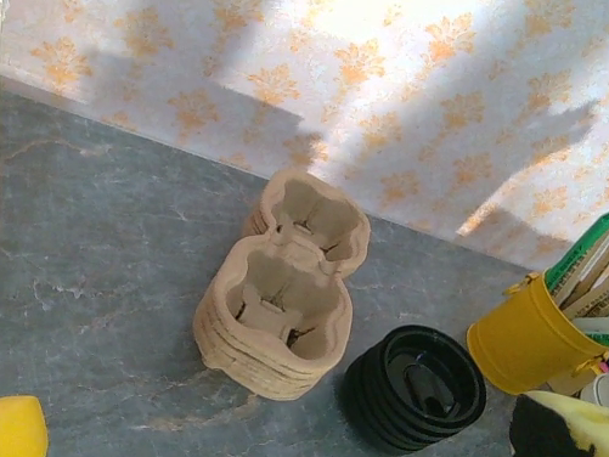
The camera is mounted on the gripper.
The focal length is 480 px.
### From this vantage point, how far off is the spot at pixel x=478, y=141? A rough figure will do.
The spot at pixel x=478, y=141 sits about 24 inches away.

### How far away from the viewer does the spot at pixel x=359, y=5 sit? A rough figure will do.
About 19 inches from the camera.

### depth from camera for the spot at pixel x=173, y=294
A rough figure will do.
Looks like 16 inches.

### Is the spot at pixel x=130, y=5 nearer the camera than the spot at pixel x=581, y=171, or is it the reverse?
That would be the spot at pixel x=130, y=5.

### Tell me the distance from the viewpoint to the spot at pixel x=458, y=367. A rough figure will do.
I'd say 16 inches.

